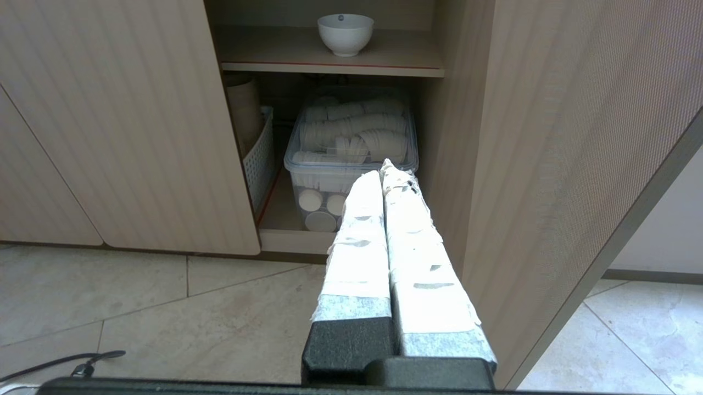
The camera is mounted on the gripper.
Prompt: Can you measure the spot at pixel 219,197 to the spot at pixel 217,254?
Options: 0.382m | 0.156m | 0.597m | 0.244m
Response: 0.244m

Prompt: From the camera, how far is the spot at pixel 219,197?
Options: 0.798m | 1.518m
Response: 0.798m

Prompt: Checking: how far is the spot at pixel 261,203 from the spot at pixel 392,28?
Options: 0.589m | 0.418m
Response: 0.589m

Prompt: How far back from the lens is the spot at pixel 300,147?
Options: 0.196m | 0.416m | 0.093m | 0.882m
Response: 0.882m

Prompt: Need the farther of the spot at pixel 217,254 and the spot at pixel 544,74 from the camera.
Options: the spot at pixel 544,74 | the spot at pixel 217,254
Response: the spot at pixel 217,254

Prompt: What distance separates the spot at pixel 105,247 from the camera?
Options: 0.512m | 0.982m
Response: 0.982m

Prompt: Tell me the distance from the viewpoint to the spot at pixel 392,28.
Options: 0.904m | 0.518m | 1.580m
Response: 0.904m

